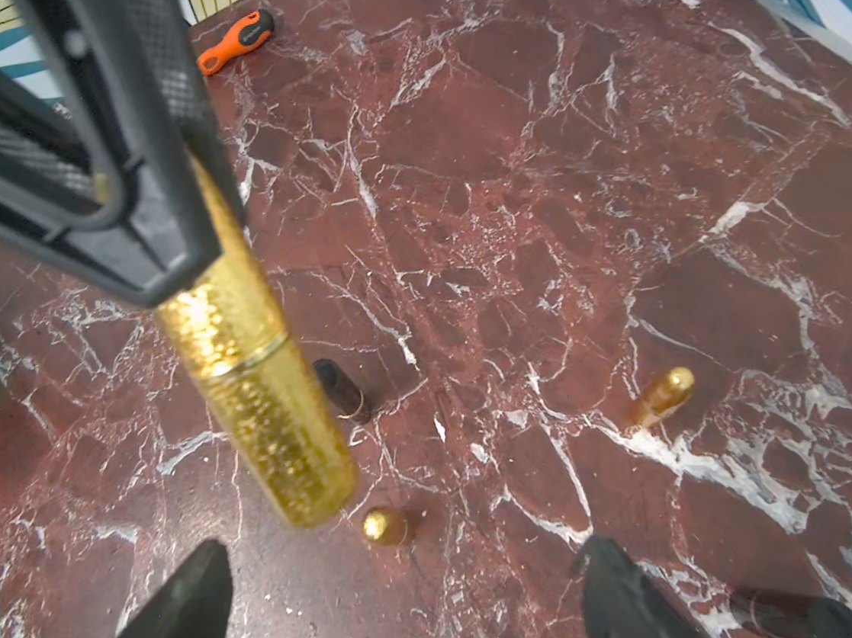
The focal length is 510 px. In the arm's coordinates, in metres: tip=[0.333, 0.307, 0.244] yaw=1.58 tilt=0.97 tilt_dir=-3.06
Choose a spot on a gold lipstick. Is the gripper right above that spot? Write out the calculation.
Gold lipstick: pixel (259, 391)
Where the gripper would land: (446, 572)
Offset right in the picture ≈ -0.023 m
Offset up in the picture ≈ 0.025 m
Picture right, in the arm's axes = (cos(yaw), sin(yaw)) = (cos(1.58), sin(1.58)) = (-0.009, 1.000)
Picture up, in the arm's axes = (-sin(yaw), cos(yaw)) = (-1.000, -0.009)
Move = offset right × picture right + offset up × picture up = -0.023 × (-0.009, 1.000) + 0.025 × (-1.000, -0.009) = (-0.025, -0.023) m
Target = tip + move = (0.333, 0.307) + (-0.025, -0.023) = (0.308, 0.284) m
Length of the move = √((-0.025)² + (-0.023)²) = 0.034 m
Lined up (within 0.02 m)? 0.034 ≥ 0.02, so no
